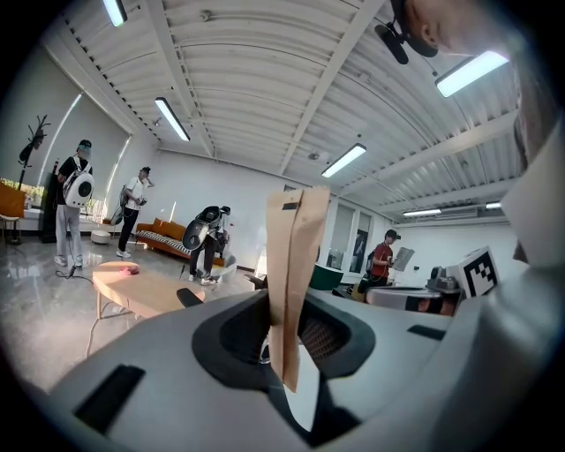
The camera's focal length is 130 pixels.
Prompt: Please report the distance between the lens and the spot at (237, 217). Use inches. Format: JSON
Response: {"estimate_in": 131.6}

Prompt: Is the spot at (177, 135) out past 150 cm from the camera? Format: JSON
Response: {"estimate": true}

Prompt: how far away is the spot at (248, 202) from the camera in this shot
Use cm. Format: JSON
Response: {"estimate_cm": 342.3}

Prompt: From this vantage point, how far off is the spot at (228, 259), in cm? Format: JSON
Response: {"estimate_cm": 274.6}

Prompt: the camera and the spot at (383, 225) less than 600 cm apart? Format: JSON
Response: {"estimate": true}

